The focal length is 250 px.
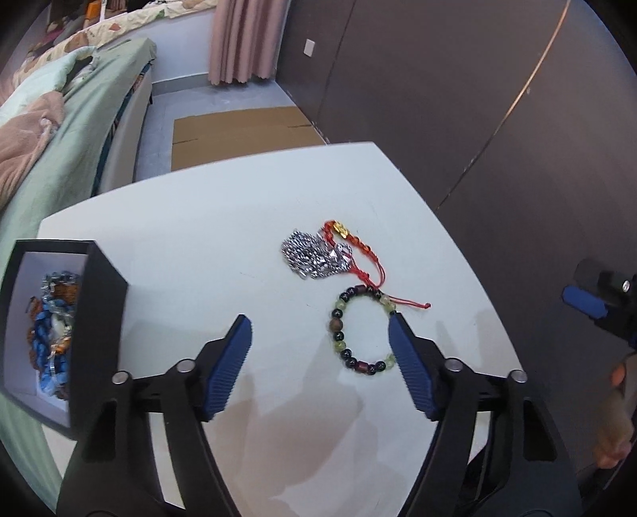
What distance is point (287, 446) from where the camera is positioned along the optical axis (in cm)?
12.1

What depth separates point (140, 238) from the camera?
168mm

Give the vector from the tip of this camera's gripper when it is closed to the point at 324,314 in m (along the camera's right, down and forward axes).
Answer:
(0.005, 0.009, 0.045)

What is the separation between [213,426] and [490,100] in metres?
0.717

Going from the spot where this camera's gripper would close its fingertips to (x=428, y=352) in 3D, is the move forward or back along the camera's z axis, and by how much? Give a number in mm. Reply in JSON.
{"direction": "back", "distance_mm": 50}

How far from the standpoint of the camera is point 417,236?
0.235 meters

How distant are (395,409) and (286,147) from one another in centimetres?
103.5

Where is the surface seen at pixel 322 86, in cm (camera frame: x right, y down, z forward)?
(2.0, -78.9, 95.2)

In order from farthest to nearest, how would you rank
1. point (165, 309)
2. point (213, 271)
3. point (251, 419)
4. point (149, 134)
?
point (149, 134), point (213, 271), point (165, 309), point (251, 419)

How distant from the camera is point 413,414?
0.146 meters

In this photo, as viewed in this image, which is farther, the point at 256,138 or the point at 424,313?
the point at 256,138

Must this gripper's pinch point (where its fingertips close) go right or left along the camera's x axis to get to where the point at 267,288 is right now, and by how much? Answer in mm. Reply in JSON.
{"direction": "left", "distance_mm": 37}

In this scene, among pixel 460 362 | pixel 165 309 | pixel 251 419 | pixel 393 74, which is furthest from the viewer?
pixel 393 74

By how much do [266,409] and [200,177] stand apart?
8.34 inches

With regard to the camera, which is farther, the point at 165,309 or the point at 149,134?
the point at 149,134

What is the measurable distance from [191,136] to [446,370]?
119.9 cm

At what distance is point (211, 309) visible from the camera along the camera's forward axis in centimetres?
15.8

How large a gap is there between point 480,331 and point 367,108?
32.88 inches

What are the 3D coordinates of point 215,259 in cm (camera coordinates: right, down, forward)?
(-7.9, 0.4, 17.8)

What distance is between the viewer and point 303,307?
6.91 inches

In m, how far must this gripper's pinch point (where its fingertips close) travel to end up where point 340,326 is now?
0.044

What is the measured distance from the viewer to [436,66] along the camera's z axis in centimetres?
46.2

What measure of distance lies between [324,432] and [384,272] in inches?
5.43

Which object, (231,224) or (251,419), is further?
(231,224)

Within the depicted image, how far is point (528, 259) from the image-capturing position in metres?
0.411

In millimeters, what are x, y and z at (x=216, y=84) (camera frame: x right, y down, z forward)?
(-627, -1054, 1143)

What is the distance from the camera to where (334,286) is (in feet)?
0.622
